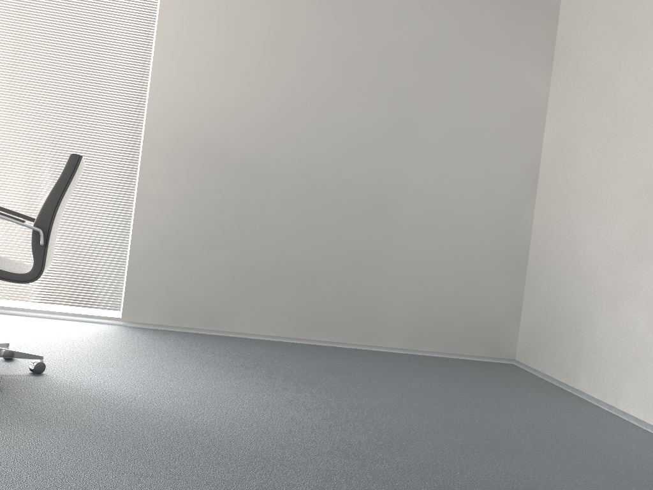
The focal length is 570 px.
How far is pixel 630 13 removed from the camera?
367 centimetres

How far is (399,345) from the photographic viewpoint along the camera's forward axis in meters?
4.45

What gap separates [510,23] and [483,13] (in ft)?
0.77

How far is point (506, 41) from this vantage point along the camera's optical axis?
14.8 feet

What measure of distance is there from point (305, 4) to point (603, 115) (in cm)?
229

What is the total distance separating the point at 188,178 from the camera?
13.8 ft

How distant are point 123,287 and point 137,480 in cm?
269

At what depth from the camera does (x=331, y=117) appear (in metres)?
4.33

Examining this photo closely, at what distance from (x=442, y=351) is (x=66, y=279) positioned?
292cm

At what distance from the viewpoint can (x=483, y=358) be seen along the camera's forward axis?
14.9 ft

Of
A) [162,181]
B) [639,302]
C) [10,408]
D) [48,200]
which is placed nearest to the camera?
[10,408]

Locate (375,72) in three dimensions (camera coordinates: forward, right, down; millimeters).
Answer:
(4371, 382, -1333)

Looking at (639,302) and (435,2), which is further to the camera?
(435,2)

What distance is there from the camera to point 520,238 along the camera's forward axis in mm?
4571

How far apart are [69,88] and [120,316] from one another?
1710 mm

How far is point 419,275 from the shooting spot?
4.46 meters

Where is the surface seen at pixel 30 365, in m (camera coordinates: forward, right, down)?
(2.69, -1.41, 0.57)

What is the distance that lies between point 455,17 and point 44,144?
3.26 metres

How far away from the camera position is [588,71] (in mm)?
4066

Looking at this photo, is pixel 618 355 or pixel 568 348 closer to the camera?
pixel 618 355

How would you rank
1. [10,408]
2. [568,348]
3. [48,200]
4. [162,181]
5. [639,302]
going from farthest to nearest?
1. [162,181]
2. [568,348]
3. [639,302]
4. [48,200]
5. [10,408]

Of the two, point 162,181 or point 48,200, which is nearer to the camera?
point 48,200

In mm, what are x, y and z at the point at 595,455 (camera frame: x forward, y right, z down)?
(2505, 1194, 934)
